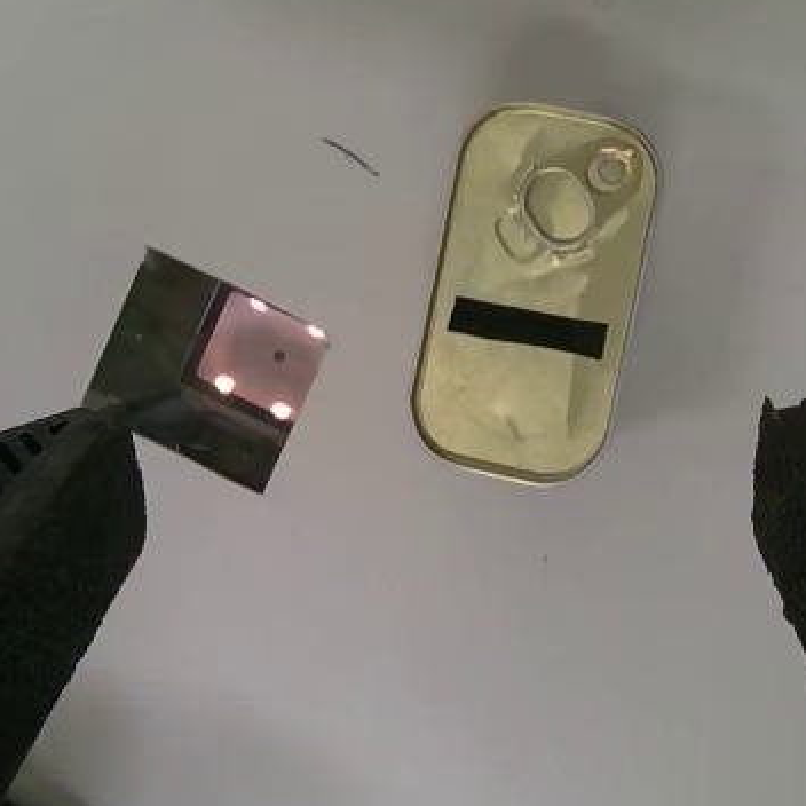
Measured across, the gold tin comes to 2.1 in.
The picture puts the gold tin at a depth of 9.6 in.
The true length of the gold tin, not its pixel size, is 4.0 in.
